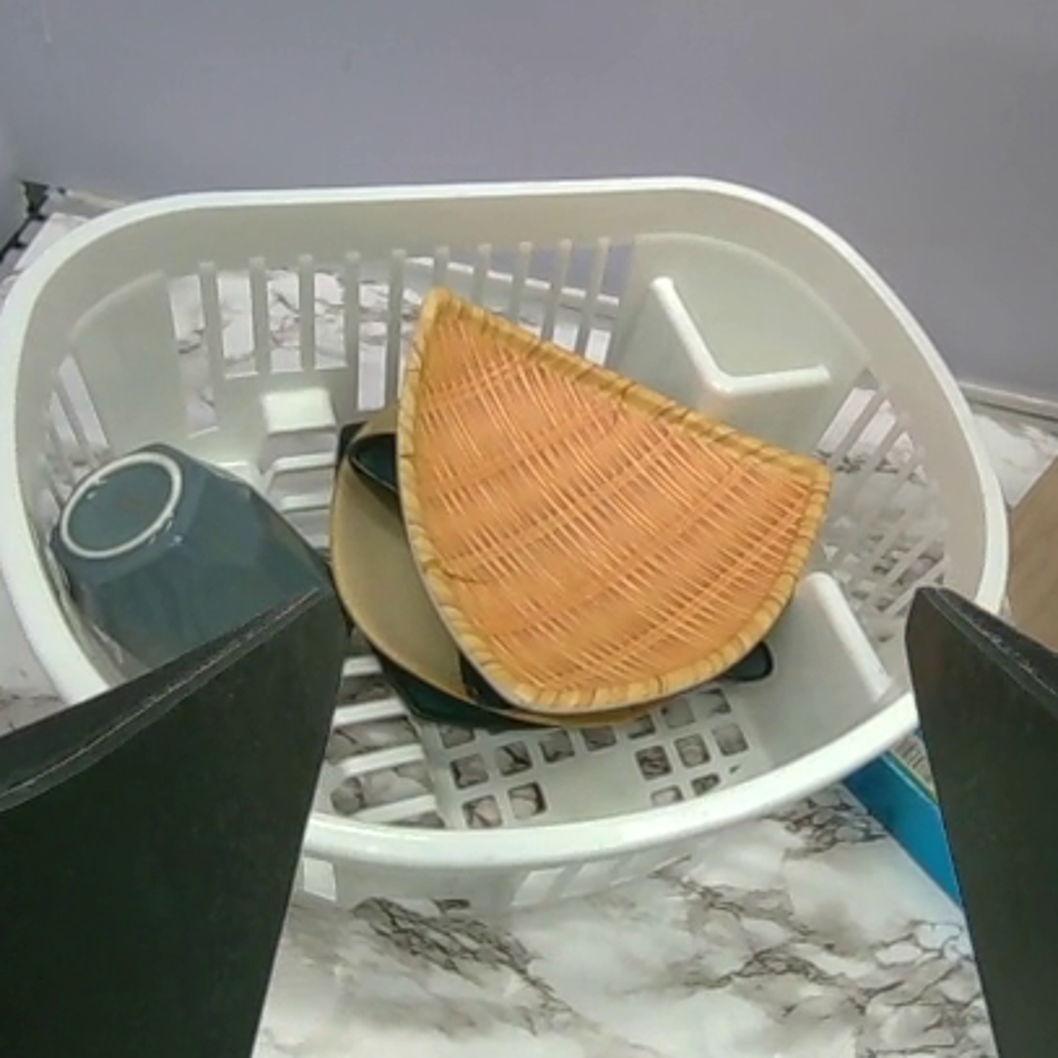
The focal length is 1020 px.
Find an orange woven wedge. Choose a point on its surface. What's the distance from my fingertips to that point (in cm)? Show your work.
Where the fingertips would meet: at (620, 616), depth: about 14.9 cm
Orange woven wedge: at (609, 541), depth: about 50.3 cm
Ahead = object depth - fingertip depth = 50.3 - 14.9 = 35.4 cm
Right of the fingertips: about -2.1 cm
Down from the fingertips: about 0.8 cm
Distance = sqrt(ahead^2 + right^2 + down^2) = sqrt(35.4^2 + (-2.1)^2 + 0.8^2) = 35.5 cm
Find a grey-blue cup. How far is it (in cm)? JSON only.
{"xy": [170, 552], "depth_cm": 36.3}
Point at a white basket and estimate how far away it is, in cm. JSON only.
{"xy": [157, 326], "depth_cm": 46.4}
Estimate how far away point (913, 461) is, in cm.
50.6
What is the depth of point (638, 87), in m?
0.614
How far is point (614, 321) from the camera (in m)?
0.591
